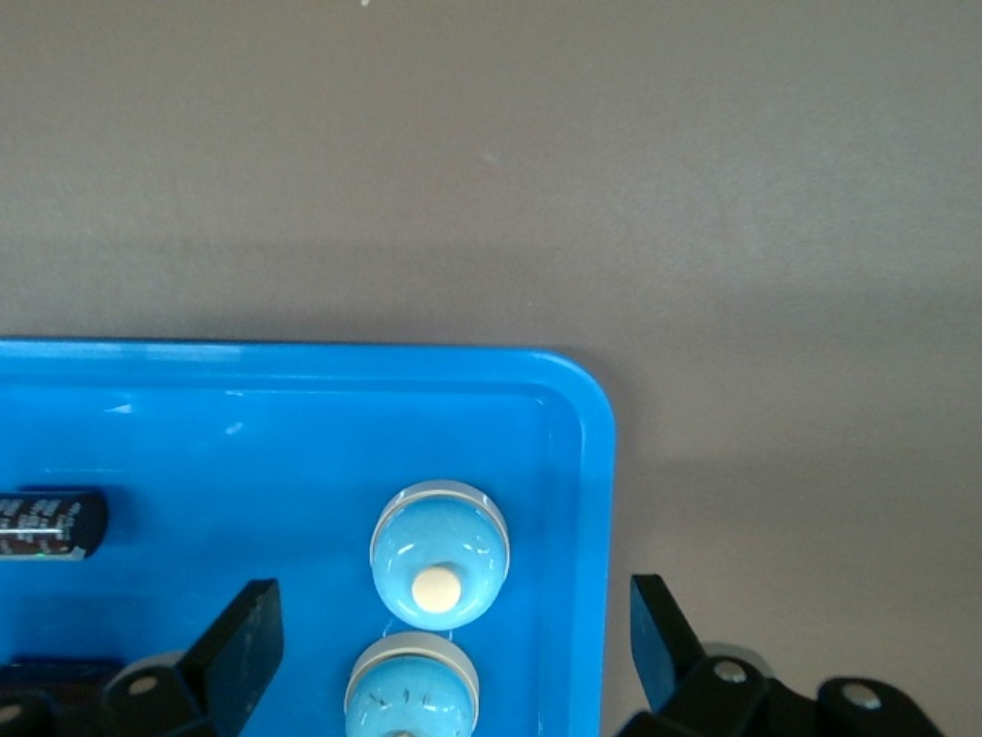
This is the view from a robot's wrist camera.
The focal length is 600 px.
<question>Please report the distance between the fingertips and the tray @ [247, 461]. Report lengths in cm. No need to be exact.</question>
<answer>15</answer>
